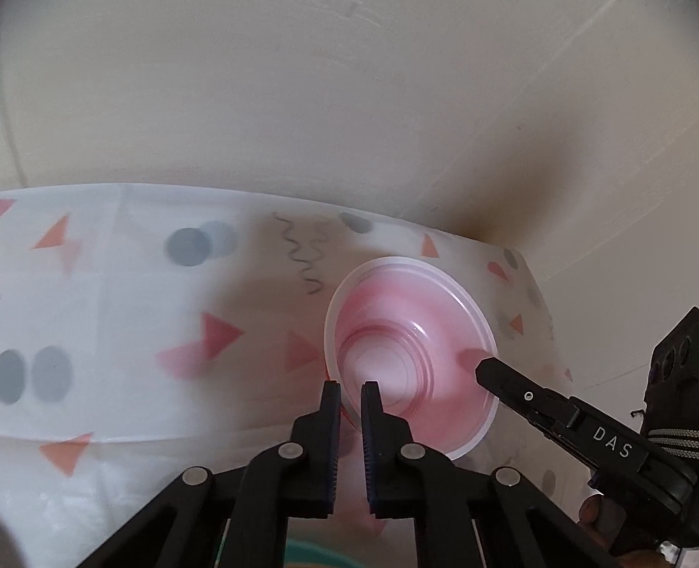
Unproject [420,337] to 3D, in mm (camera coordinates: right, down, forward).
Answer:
(47, 35, 201)

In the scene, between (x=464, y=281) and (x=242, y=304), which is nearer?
(x=242, y=304)

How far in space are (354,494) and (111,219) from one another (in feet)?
0.762

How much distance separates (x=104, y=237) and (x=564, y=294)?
102.7 cm

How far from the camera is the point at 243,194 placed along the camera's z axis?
22.0cm

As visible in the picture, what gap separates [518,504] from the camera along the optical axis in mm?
50

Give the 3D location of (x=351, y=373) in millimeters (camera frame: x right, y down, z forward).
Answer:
(1, 54, 181)

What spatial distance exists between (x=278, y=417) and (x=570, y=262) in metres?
0.839

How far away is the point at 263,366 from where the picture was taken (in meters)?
0.165

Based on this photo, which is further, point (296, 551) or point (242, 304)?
point (242, 304)

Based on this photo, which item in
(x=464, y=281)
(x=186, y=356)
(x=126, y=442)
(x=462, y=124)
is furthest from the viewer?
(x=464, y=281)

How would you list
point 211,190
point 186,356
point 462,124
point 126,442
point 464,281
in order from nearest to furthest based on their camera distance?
point 126,442 → point 186,356 → point 211,190 → point 462,124 → point 464,281

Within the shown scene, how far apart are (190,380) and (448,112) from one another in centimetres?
26.4

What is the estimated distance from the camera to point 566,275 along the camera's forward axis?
2.463 ft

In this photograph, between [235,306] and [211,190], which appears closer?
[235,306]

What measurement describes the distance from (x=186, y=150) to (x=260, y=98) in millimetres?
66

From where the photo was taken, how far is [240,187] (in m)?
0.236

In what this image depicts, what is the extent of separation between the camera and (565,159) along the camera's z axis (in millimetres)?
291

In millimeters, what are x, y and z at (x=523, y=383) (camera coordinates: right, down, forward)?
(94, 52, 141)

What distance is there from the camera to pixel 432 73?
17.9 cm

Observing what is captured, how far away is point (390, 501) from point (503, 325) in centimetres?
26.8

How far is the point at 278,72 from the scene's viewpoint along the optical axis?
0.158 metres

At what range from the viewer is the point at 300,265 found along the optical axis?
8.30 inches
